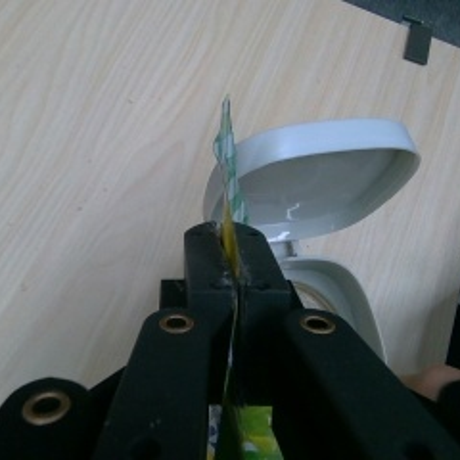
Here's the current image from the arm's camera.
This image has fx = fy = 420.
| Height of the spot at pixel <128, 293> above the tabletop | 0 mm. |
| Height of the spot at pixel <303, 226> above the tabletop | 109 mm. |
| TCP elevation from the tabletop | 179 mm. |
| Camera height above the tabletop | 287 mm. |
